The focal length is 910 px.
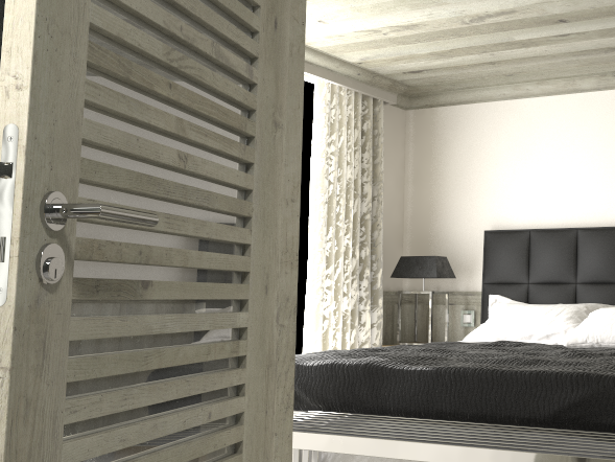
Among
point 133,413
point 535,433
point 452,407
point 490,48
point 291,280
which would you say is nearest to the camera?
point 133,413

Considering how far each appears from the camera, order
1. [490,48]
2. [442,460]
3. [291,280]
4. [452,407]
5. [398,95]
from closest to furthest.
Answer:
[291,280] → [442,460] → [452,407] → [490,48] → [398,95]

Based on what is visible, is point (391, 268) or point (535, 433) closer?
point (535, 433)

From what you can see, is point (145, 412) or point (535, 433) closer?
point (145, 412)

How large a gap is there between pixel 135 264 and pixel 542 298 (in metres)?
5.35

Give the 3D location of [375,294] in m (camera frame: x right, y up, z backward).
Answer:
(0.52, -0.49, -7.17)

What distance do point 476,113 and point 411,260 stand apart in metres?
1.34

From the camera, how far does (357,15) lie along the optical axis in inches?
219

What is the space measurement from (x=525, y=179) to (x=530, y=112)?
0.54 meters

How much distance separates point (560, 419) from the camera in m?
3.73

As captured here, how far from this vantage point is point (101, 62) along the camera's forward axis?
1666mm

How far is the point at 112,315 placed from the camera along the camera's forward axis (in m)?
1.75

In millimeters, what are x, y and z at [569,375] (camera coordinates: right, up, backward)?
(1086, -615, -3735)

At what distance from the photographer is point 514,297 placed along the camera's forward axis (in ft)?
22.6

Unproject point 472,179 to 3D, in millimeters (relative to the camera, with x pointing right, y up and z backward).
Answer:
(1330, 418, -7373)

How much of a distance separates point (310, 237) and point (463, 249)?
1.40 meters

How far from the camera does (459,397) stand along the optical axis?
4.05 metres

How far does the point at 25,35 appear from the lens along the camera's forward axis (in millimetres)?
1495

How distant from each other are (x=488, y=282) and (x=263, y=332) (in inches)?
195

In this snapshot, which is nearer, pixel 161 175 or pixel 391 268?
pixel 161 175

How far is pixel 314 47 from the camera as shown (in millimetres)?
6357

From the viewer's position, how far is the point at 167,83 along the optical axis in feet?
6.18

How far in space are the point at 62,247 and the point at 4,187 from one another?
14 cm
